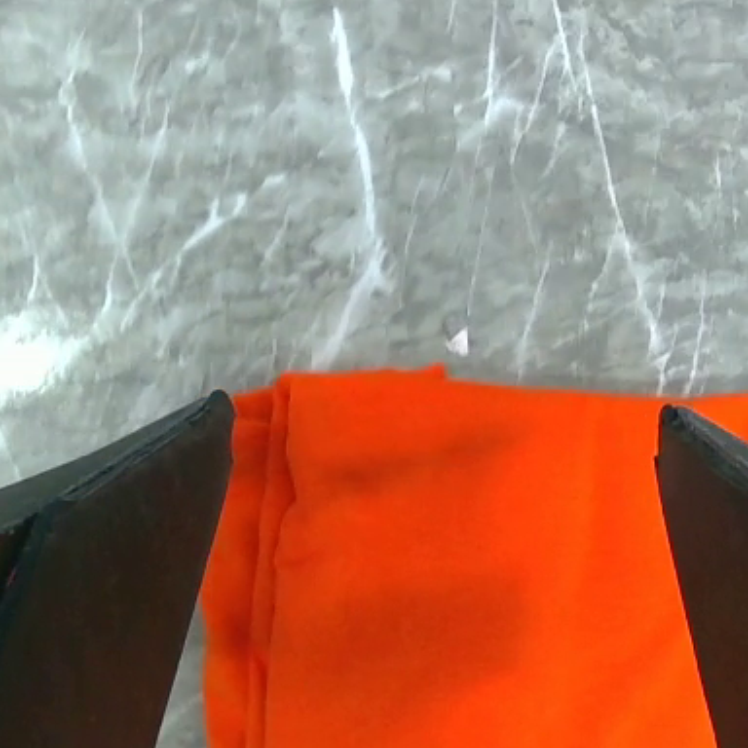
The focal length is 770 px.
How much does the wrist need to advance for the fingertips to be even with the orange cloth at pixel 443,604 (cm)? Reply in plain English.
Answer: To be level with the orange cloth at pixel 443,604, the gripper must still advance 0.6 cm.
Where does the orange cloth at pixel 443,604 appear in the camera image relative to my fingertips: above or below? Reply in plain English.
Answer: The orange cloth at pixel 443,604 appears below the fingertips in the camera image.
